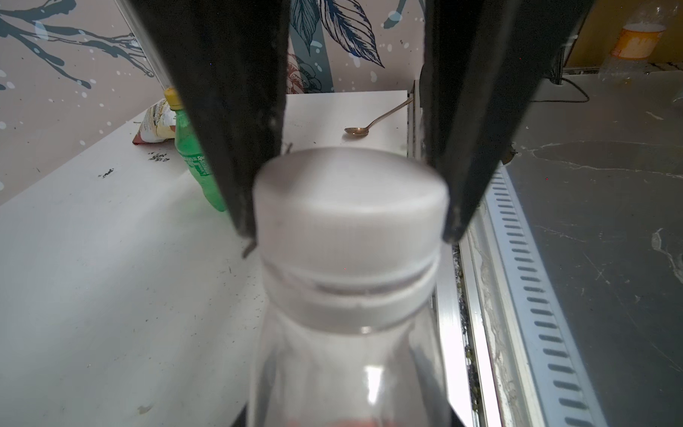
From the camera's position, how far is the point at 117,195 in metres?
0.446

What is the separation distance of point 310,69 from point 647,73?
74.6 cm

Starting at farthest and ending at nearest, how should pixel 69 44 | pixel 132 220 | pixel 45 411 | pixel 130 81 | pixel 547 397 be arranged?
1. pixel 130 81
2. pixel 69 44
3. pixel 132 220
4. pixel 45 411
5. pixel 547 397

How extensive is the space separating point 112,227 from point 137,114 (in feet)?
1.598

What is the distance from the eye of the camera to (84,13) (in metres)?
0.592

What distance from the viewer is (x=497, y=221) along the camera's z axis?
31.1 centimetres

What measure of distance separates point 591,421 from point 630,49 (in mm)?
648

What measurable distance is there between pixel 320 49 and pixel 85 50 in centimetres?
54.7

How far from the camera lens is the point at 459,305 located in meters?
0.253

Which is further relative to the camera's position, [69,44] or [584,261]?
[69,44]

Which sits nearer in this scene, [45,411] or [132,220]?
[45,411]

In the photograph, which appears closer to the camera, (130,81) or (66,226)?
(66,226)

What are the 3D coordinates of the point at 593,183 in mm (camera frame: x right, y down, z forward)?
(339, -38, 332)

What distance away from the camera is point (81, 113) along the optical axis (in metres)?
0.602

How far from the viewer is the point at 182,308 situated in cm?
28.3

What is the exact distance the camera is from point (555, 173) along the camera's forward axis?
13.91 inches

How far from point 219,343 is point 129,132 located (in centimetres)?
61.6

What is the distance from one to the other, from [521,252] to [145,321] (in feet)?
1.364

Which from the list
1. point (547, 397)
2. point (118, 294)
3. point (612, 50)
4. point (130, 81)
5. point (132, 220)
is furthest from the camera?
point (130, 81)

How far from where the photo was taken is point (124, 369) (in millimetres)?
248

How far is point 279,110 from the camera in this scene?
7.6 cm

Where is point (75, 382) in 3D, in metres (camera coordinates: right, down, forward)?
(-0.248, 0.148, 0.246)

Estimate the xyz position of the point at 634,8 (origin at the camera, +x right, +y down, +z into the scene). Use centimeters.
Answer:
(59.2, -38.7, 48.9)
